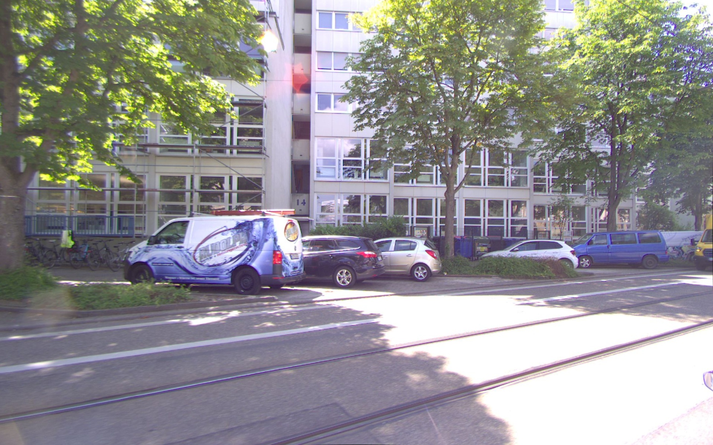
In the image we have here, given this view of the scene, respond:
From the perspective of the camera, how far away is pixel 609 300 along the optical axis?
8.20 metres

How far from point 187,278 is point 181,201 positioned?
9.63 m

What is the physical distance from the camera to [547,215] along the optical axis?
32.0 metres

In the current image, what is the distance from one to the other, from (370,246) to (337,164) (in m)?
15.1

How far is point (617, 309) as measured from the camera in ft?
23.7

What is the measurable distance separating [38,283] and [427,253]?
10374 mm

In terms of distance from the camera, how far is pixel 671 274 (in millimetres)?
14188

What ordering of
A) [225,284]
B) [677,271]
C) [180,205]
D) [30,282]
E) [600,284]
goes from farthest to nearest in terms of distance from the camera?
[180,205] → [677,271] → [600,284] → [225,284] → [30,282]

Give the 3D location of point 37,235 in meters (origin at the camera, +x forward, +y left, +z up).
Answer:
(15.25, 13.42, -0.41)

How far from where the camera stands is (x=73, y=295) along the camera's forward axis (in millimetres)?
7093

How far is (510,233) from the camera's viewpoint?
27.7 meters

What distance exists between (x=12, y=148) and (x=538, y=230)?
90.9ft

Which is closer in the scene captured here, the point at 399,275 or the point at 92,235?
the point at 399,275

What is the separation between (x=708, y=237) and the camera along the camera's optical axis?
18007 mm

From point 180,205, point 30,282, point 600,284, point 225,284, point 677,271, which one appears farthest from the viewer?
point 180,205

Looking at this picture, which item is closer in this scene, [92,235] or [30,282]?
[30,282]

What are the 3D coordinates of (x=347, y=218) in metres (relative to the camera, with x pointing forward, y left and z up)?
(25.19, 0.83, 0.47)

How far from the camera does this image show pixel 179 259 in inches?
363

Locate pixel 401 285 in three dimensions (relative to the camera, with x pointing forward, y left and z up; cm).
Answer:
(1063, -123, -169)

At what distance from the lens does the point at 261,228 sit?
29.3ft

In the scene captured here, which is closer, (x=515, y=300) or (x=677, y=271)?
(x=515, y=300)

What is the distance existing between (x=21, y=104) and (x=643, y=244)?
2564cm

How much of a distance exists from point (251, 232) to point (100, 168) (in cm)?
1297
